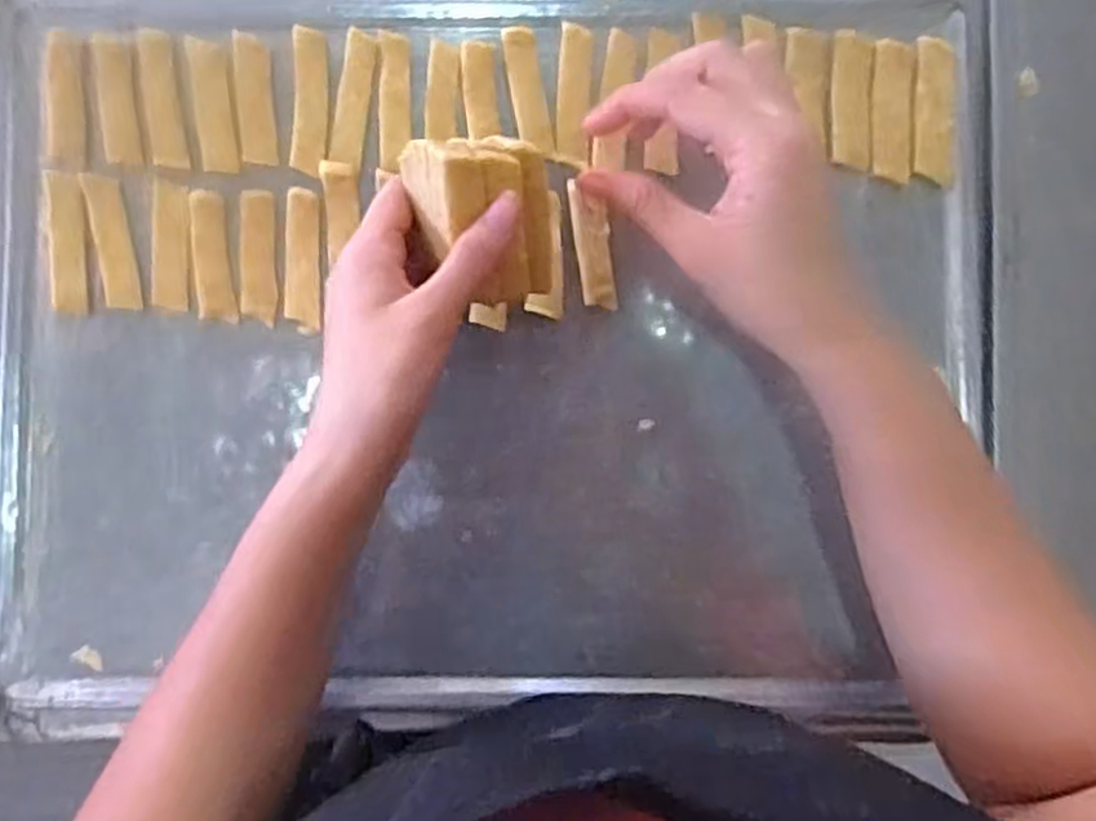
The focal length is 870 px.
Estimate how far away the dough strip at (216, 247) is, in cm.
41.5
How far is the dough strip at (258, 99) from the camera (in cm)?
41.6
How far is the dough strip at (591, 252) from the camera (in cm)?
41.4
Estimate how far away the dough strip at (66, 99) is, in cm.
41.4
